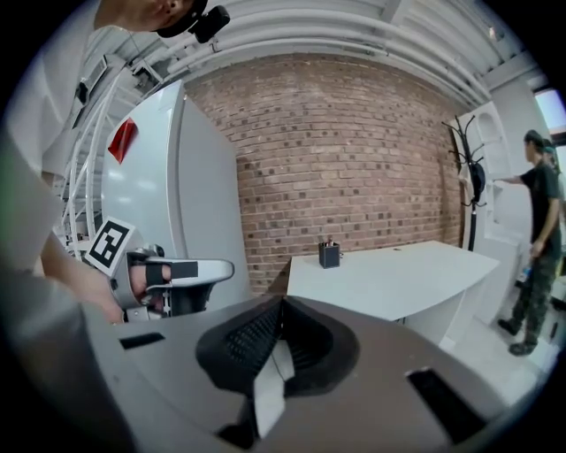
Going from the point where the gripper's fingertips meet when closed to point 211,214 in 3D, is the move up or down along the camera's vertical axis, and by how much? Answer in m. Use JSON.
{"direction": "up", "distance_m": 0.108}

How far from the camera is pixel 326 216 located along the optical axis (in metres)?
0.867

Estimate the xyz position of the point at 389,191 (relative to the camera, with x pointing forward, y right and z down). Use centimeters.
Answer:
(81.9, 78.1, -26.8)

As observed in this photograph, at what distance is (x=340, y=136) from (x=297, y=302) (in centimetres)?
106.2

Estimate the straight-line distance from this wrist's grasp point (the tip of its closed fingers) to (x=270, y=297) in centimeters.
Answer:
0.7

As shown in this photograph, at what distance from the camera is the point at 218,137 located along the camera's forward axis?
21.98 inches

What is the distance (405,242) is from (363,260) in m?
0.527

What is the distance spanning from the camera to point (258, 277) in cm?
94.7

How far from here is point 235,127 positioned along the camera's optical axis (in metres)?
0.824

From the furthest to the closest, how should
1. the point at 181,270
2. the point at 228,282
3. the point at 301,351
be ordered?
the point at 228,282 > the point at 181,270 > the point at 301,351

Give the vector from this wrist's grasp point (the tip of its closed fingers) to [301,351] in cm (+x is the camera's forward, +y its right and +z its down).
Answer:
(-3.1, 2.0, 3.5)

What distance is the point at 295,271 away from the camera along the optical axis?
686mm

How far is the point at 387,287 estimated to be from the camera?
44.1 centimetres

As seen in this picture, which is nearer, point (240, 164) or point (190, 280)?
point (190, 280)

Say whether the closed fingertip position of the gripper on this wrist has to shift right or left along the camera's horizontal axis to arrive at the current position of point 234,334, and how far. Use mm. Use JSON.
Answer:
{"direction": "left", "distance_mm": 17}

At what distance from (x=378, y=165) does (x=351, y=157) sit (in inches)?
8.77

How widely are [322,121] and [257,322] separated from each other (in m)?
1.121

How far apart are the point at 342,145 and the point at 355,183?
0.282 metres

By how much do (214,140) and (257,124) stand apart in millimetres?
469

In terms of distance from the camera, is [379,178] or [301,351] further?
[379,178]

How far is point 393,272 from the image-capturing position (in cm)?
52.4

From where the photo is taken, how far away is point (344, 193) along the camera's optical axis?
0.842m

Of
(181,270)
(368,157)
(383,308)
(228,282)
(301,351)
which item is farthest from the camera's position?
(368,157)

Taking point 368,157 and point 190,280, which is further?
point 368,157

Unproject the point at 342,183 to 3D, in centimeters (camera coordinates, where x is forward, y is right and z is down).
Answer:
(83.5, 40.0, -29.8)

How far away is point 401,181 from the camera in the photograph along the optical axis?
2.629ft

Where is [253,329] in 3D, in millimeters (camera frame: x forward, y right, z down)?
(69, -18, 61)
